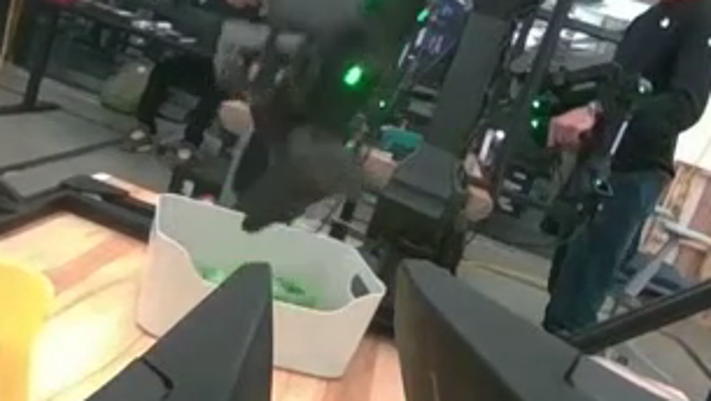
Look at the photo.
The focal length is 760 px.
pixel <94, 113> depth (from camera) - 4.766 metres
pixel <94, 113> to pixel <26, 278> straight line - 4.635 metres
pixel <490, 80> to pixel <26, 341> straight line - 0.503 metres
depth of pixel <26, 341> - 0.422 metres
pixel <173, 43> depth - 4.196 metres
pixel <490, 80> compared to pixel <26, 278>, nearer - pixel <26, 278>
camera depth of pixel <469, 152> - 0.764 metres
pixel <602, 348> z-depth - 0.767 metres
